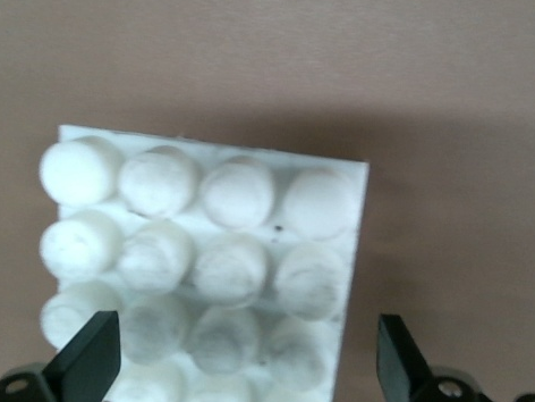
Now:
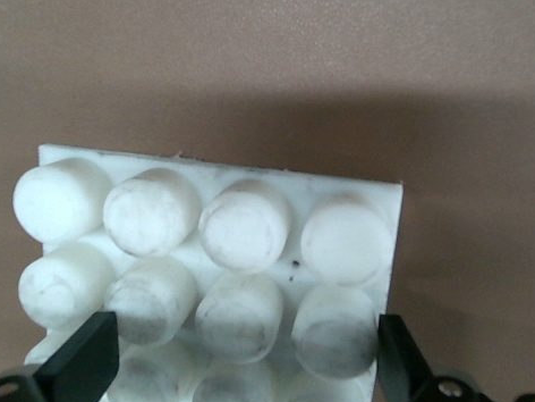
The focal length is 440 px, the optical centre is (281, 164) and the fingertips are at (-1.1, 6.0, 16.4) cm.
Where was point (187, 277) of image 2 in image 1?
[187, 239]
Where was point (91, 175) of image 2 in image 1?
[107, 150]
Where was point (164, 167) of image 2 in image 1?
[170, 145]
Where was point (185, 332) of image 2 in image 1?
[182, 287]
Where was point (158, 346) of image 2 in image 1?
[161, 295]
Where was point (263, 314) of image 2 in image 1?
[252, 265]
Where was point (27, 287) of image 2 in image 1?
[49, 245]
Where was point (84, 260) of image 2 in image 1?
[99, 224]
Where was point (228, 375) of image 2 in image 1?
[220, 319]
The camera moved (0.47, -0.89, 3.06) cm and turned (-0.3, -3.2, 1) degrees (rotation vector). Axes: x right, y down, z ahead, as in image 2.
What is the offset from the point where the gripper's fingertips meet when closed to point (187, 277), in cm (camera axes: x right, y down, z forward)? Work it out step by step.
In image 1: (187, 239)
Lens distortion: small
With the camera's turn undone = (187, 239) rotated by (0.3, 3.2, -1) degrees = (214, 237)
Parallax in y = 237 − 277 = -40 px
Pixels from centre = 237 − 164 = 73 px
Depth = (focal length × move down − pixels from centre × move ahead) / parallax = (440 × (-0.89) − 73 × 3.06) / (-40) = (-391.6 − 223.38) / (-40) = -614.98 / (-40) = 15.4 cm
Right of the camera = (x − centre x) × depth / focal length = (187 − 281) × 15.4 / 440 = -3.3 cm
Down from the camera = (y − centre y) × depth / focal length = (277 − 164) × 15.4 / 440 = 4.0 cm
From the fingertips = (right, down, depth) − fingertips = (-3.3, 4.0, 15.4) − (-1.1, 6.0, 16.4) = (-2.2, -2.0, -1.0) cm
Between the fingers? no
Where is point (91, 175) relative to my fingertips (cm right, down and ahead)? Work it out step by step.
In image 1: (107, 150)
Lens distortion: small
With the camera's turn undone = (107, 150) rotated by (0.3, 3.2, -1) degrees = (135, 151)
Parallax in x = 135 − 91 = 44 px
Pixels from centre = 135 − 281 = -146 px
Depth = (focal length × move right − pixels from centre × move ahead) / parallax = (440 × 0.47 − (-146) × 3.06) / 44 = (206.8 − (-446.76)) / 44 = 653.56 / 44 = 14.9 cm
Right of the camera = (x − centre x) × depth / focal length = (91 − 281) × 14.9 / 440 = -6.4 cm
Down from the camera = (y − centre y) × depth / focal length = (175 − 164) × 14.9 / 440 = 0.4 cm
From the fingertips = (right, down, depth) − fingertips = (-6.4, 0.4, 14.9) − (-1.1, 6.0, 16.4) = (-5.3, -5.6, -1.5) cm
Between the fingers? no
